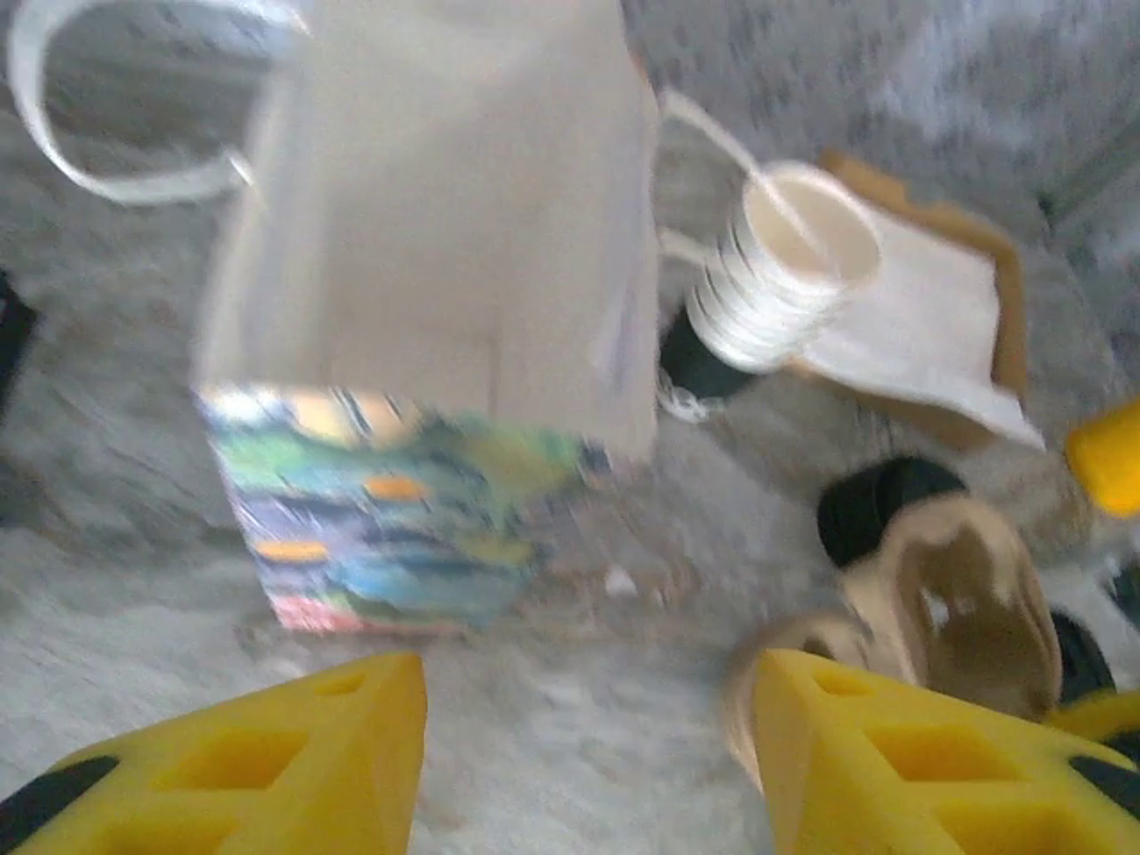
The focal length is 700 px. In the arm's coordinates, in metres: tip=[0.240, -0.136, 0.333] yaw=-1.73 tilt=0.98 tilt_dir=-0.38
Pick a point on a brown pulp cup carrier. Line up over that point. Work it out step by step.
Brown pulp cup carrier: at (953, 597)
Spot straight below the gripper: (396, 773)
Gap right in the image ≈ 0.248 m
Gap up in the image ≈ 0.077 m
Image right, in the arm's axes = (cos(yaw), sin(yaw)) = (cos(-1.73), sin(-1.73)) = (-0.159, -0.987)
Image up, in the arm's axes = (-sin(yaw), cos(yaw)) = (0.987, -0.159)
Move = gap right × image right + gap up × image up = 0.248 × (-0.159, -0.987) + 0.077 × (0.987, -0.159) = (0.037, -0.257) m
Target = tip + move = (0.240, -0.136) + (0.037, -0.257) = (0.277, -0.393) m
Distance to move = √(0.037² + (-0.257)²) = 0.260 m
Lined up before moving (within 0.02 m)? 0.260 ≥ 0.02, so no
